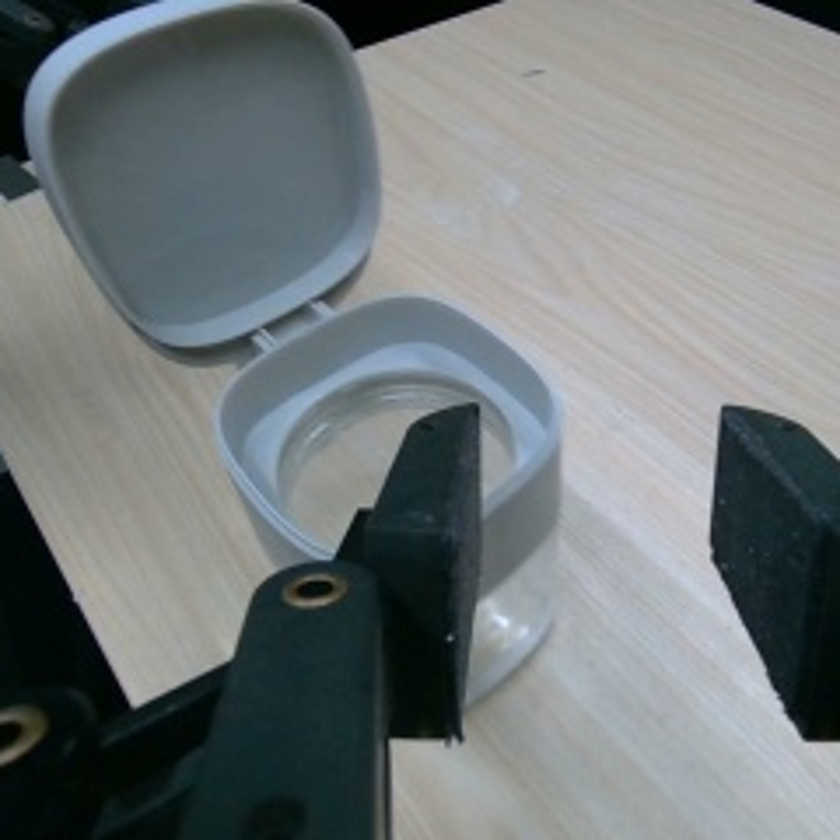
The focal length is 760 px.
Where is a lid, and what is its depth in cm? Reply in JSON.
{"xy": [197, 113], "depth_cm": 16.9}
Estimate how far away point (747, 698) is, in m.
0.240
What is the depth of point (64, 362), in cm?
33.4
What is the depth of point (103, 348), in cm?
34.0
